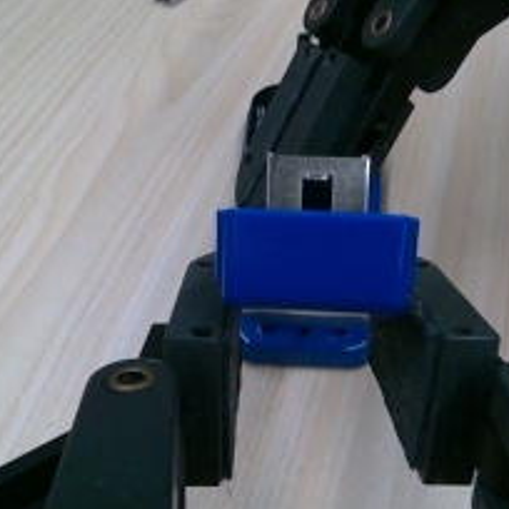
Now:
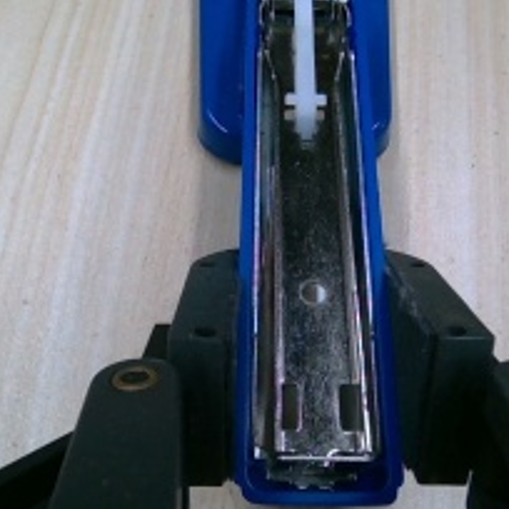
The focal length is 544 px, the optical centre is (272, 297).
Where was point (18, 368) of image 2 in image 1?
hidden
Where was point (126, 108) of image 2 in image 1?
[162, 291]
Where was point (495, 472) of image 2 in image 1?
on the gripper
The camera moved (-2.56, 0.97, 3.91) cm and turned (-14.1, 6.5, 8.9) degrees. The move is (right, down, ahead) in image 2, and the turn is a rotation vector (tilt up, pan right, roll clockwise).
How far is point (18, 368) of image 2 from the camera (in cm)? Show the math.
Same point in image 1: hidden, so can't triangulate
Estimated depth ≈ 12.3 cm
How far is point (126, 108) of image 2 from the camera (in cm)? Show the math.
Same point in image 1: (162, 291)
Lens distortion: small
Without the rotation = (162, 291) rotated by (14.1, -6.5, -8.9) degrees = (81, 176)
Disparity in y = 176 - 108 = 68 px
Pixels from centre = 176 - 297 = -121 px
Depth = (focal length · move down - pixels from centre · move ahead) / disparity = (544 · 0.97 - (-121) · 3.91) / 68 = (527.68 - (-473.11)) / 68 = 1000.79 / 68 = 14.7 cm
